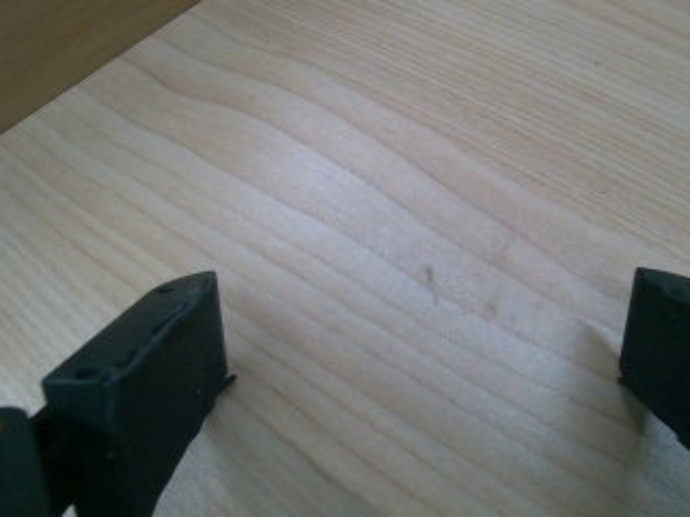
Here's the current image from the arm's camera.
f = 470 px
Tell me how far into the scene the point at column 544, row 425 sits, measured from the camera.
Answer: Roughly 9.0 cm.
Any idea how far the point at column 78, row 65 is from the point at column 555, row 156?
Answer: 14.0 cm or so.
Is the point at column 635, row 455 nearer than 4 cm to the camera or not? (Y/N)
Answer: N
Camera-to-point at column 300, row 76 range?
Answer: The point at column 300, row 76 sits about 14.3 cm away.
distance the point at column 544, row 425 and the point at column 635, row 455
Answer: approx 1.8 cm
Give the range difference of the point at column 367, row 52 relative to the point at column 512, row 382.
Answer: It's 5.1 cm deeper.
